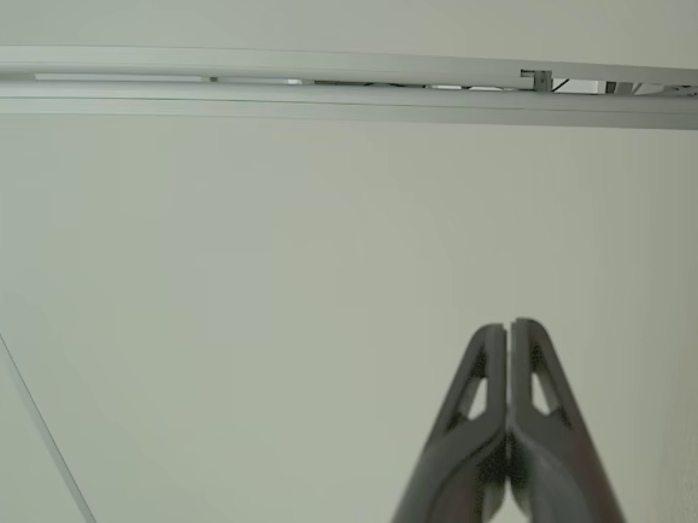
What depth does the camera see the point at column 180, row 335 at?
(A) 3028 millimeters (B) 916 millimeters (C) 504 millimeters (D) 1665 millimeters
(B) 916 millimeters
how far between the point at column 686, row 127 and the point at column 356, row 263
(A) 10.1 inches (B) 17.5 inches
(B) 17.5 inches
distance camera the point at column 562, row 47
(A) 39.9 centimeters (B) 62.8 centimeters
(B) 62.8 centimeters
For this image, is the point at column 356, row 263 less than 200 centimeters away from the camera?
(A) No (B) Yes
(B) Yes
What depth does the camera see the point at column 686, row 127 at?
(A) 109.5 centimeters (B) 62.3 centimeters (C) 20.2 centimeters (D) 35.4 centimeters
(B) 62.3 centimeters
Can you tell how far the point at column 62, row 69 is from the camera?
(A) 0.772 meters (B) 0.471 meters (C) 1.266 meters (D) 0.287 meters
(A) 0.772 meters
